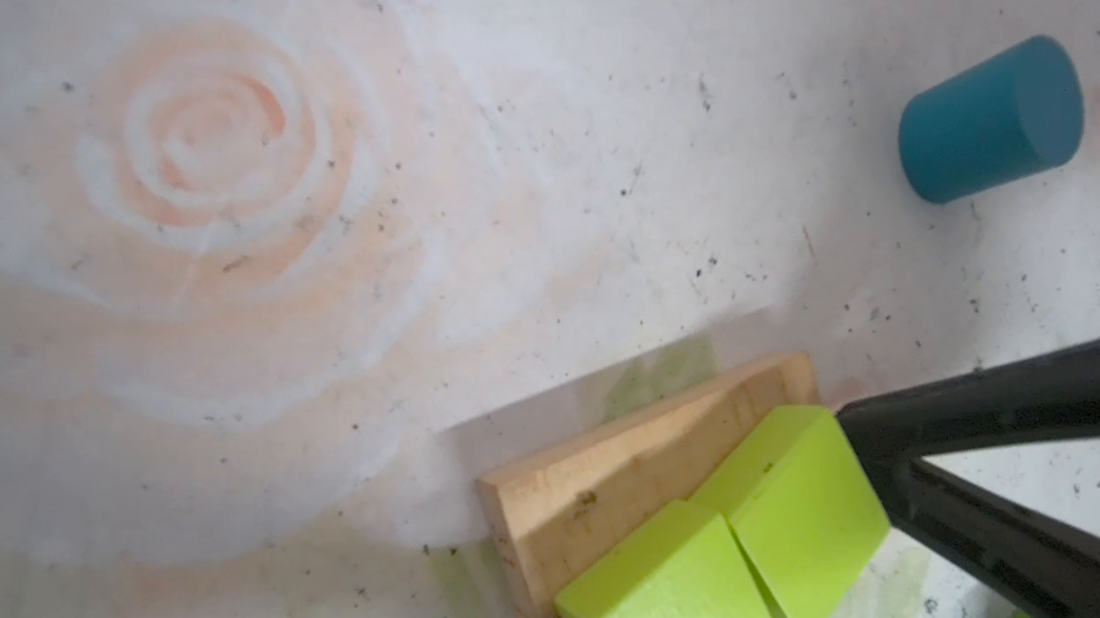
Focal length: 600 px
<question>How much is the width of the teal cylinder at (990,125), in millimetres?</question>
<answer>Somewhere near 29 millimetres.</answer>
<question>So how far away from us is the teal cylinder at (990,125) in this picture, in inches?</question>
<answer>5.7 inches.</answer>
